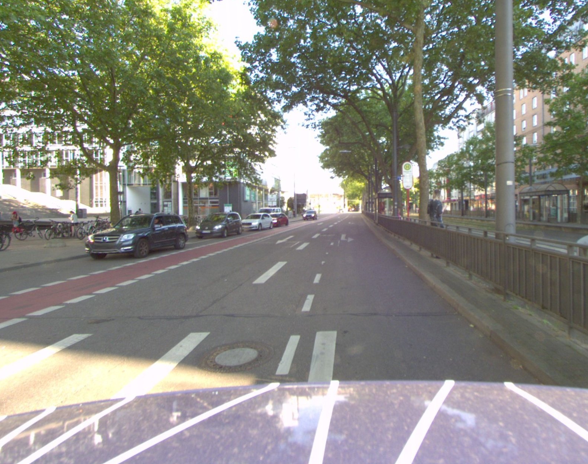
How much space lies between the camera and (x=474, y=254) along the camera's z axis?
561cm

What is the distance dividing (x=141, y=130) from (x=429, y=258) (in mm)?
17348

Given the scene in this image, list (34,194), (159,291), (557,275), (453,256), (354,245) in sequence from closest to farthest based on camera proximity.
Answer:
(557,275)
(453,256)
(159,291)
(354,245)
(34,194)

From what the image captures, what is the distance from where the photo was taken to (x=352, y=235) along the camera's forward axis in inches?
822

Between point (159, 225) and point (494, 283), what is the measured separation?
12992 mm

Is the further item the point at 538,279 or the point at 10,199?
the point at 10,199

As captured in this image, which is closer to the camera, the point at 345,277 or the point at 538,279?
the point at 538,279

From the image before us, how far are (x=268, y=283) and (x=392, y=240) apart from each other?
8.36 m

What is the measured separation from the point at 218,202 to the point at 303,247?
54752 mm

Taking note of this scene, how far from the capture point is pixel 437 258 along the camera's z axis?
8228 millimetres

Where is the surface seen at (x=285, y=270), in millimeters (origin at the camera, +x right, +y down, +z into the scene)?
(-169, 1060, 9515)

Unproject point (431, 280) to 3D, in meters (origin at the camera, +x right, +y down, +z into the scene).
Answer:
(2.88, 1.01, 6.85)

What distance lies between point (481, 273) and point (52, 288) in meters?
9.43

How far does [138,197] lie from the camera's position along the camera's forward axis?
72750 mm

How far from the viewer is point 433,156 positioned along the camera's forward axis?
39480mm

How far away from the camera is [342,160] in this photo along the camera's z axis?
139 ft

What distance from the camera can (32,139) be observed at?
25.3 meters

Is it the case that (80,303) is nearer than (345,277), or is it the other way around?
(80,303)

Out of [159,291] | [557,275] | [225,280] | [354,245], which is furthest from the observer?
[354,245]

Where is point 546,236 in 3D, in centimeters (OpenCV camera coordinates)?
(1420, 28, 1754)

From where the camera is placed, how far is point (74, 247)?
17773 millimetres

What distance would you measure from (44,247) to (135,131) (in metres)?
7.22

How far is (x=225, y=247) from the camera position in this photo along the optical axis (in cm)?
1659
